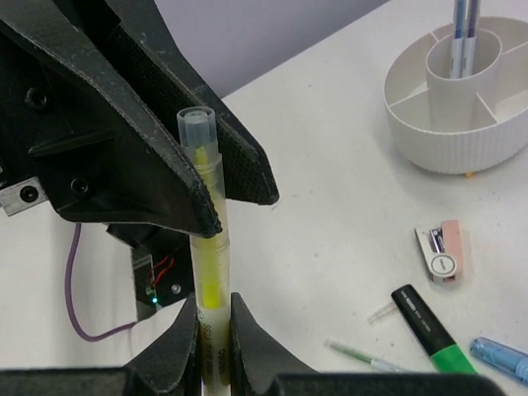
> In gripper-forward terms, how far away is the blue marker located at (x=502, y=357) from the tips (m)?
0.058 m
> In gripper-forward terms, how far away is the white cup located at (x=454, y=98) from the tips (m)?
0.265 m
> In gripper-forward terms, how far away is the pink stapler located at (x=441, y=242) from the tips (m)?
0.172 m
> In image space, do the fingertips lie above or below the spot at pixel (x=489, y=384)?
Above
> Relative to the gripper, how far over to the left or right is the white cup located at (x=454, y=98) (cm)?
22.7 cm to the right
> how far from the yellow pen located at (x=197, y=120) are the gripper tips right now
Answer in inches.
3.0 in
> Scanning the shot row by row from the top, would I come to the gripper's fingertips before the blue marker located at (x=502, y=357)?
Yes
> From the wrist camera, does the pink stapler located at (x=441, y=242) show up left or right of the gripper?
Right
